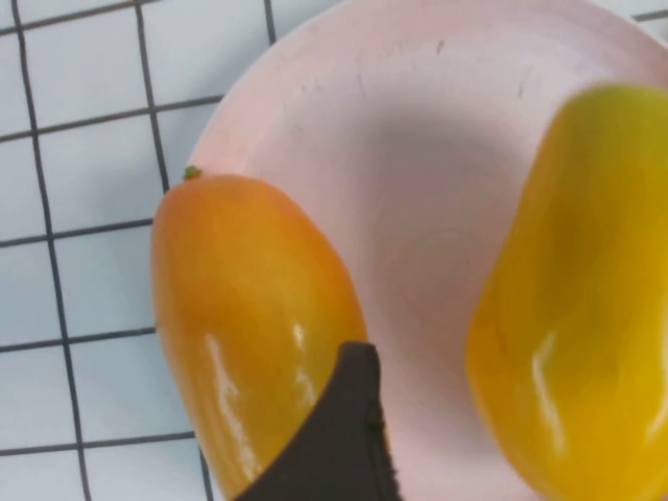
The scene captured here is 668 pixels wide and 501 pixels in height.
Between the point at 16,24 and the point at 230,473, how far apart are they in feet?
0.64

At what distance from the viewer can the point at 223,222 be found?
175 mm

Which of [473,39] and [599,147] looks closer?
[599,147]

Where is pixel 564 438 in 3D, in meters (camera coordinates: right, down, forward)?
(0.052, 0.040, 0.140)

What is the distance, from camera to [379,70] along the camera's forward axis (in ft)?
0.72

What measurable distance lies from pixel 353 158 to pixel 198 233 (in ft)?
0.24

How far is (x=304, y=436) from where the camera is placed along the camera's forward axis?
0.08 meters

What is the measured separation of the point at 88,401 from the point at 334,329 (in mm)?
124

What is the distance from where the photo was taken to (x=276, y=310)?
0.17 metres

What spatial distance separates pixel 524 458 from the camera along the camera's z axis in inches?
5.91

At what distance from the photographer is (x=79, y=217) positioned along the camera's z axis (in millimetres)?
246

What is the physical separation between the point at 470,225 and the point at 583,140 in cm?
6.4

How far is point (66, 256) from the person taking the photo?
247 millimetres

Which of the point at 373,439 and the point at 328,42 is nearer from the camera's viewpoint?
the point at 373,439

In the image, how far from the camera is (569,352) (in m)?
0.14

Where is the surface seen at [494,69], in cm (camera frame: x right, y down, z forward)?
(5.6, -6.4, 21.5)

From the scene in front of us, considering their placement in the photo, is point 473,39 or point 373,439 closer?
point 373,439
